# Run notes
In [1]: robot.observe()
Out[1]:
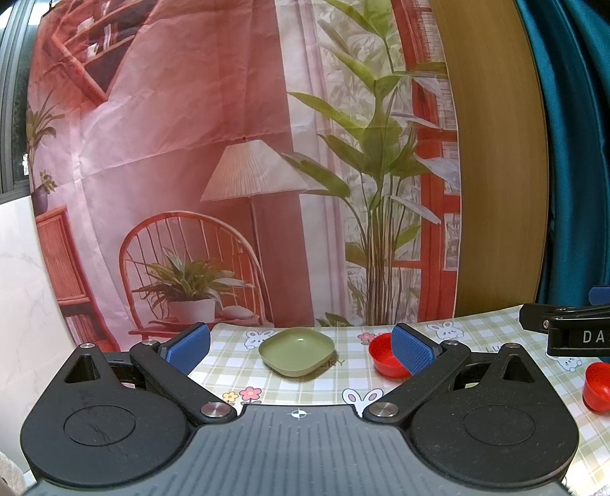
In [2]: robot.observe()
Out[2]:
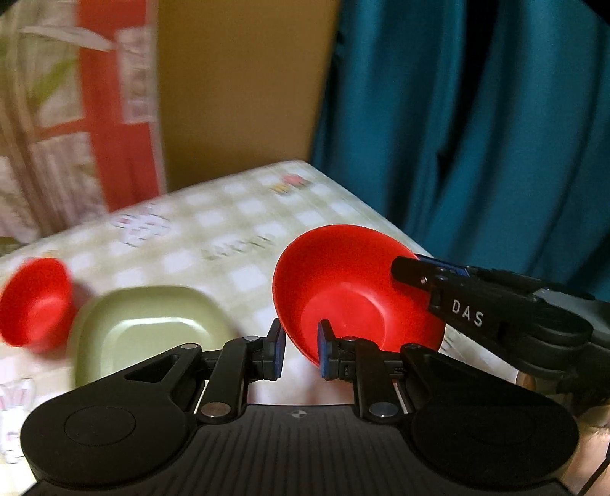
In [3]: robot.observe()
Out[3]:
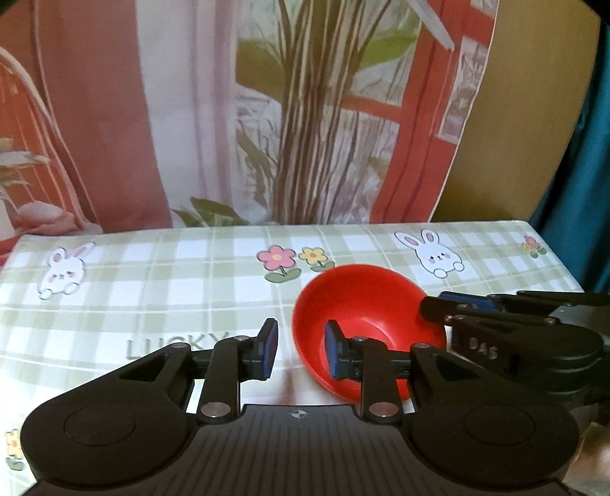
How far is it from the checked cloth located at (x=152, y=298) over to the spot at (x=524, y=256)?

About 21.0 in

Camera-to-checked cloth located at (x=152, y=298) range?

About 10.0 in

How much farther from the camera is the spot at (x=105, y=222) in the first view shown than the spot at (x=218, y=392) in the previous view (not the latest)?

21.3 in

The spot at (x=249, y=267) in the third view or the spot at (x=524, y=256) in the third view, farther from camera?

The spot at (x=524, y=256) in the third view

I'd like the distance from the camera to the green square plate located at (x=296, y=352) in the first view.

About 22.8 in

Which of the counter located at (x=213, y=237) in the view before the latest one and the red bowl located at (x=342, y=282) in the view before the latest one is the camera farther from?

The counter

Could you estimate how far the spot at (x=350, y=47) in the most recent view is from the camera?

About 9.2 in

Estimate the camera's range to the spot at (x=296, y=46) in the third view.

About 9.3 in

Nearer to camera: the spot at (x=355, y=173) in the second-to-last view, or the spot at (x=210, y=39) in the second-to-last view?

The spot at (x=210, y=39) in the second-to-last view

